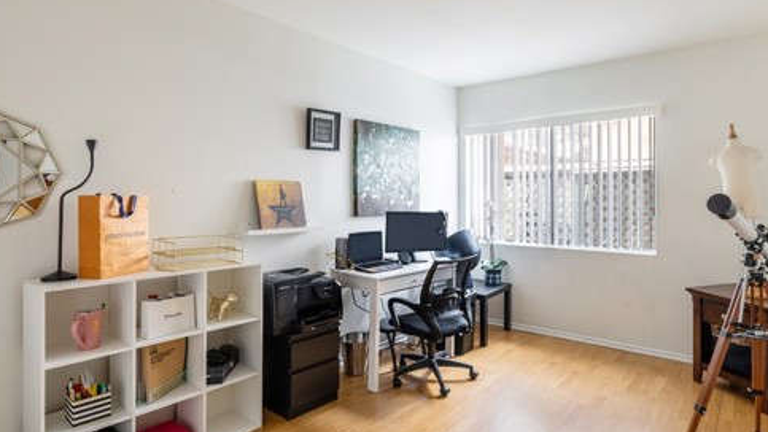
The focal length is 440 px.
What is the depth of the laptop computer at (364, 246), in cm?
350.0
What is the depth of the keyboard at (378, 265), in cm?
341.6
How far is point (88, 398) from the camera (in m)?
2.014
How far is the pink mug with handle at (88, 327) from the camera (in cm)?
201.4
